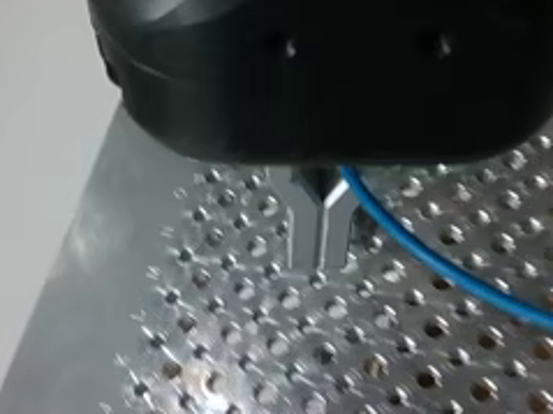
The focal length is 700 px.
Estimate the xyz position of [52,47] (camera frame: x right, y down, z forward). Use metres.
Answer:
(-0.431, -0.306, 1.345)

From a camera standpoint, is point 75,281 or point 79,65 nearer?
point 75,281

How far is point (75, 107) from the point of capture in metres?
1.269

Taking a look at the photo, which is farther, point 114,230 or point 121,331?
point 114,230

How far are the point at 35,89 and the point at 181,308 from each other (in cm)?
111.4

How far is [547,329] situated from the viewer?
268 mm

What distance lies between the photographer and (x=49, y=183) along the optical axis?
1.192m

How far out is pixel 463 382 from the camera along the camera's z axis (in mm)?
265

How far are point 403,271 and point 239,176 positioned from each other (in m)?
0.087

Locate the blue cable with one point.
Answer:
(517, 308)

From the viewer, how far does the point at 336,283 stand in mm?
292

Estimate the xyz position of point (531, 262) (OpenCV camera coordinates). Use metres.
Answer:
(0.101, 0.022, 0.281)

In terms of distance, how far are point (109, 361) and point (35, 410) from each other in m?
0.035

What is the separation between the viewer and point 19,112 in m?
1.279

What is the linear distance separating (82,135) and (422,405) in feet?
3.495

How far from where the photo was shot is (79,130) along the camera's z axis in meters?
1.239

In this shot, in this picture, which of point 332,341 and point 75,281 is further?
point 75,281

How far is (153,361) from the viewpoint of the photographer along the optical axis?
0.952 ft
